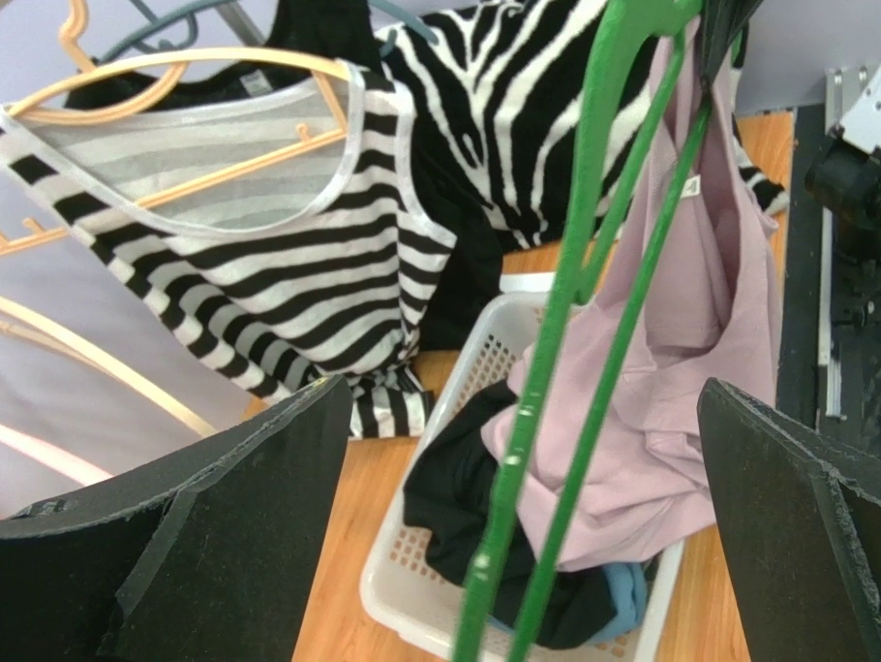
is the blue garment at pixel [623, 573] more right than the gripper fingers yes
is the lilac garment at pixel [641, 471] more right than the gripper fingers yes
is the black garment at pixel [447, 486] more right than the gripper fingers no
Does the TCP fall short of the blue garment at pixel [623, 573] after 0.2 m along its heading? no
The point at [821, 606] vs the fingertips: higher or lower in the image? lower
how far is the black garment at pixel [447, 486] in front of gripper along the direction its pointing 6.6 in
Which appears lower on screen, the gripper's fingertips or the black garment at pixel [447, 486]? the black garment at pixel [447, 486]
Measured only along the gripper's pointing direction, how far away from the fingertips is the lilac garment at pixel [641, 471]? 5.6 in
